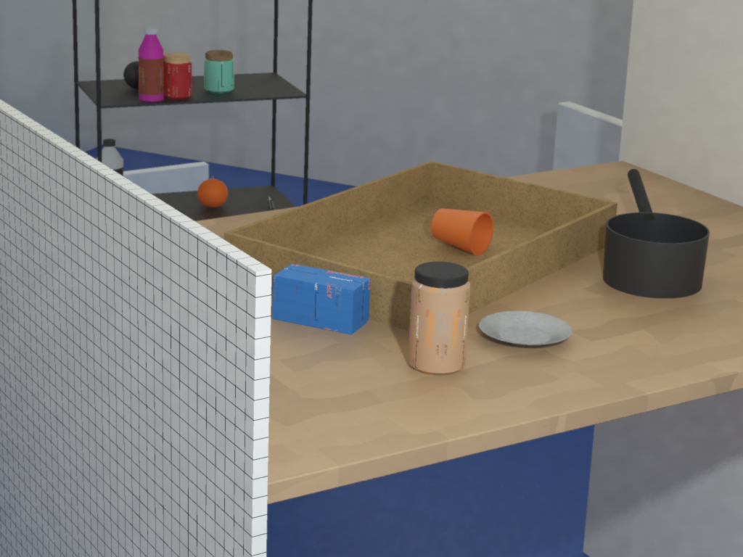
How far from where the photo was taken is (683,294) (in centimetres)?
267.9

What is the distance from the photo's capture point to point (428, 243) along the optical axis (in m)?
2.886

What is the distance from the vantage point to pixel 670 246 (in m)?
2.639

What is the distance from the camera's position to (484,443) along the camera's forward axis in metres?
2.165

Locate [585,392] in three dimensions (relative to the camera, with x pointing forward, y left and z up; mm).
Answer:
(2297, -300, -159)

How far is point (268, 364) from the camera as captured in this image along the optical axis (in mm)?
1929

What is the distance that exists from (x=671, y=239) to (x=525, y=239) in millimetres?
269

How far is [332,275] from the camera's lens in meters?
2.500

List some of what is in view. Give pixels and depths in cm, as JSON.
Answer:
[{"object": "pot", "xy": [654, 260], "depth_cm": 264.9}, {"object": "jar", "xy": [439, 318], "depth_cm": 229.8}]

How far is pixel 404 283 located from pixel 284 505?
1.600 m

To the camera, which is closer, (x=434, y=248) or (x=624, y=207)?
(x=434, y=248)

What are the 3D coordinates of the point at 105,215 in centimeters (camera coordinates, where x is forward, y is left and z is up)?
(224.6, 36.4, 8.7)

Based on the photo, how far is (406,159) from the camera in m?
6.418

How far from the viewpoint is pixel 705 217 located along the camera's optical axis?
3.103 m

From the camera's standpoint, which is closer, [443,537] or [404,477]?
[443,537]

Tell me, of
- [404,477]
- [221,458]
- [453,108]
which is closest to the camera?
[221,458]

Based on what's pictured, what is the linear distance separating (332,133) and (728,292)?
3.926 metres

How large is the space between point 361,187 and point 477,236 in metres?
0.236
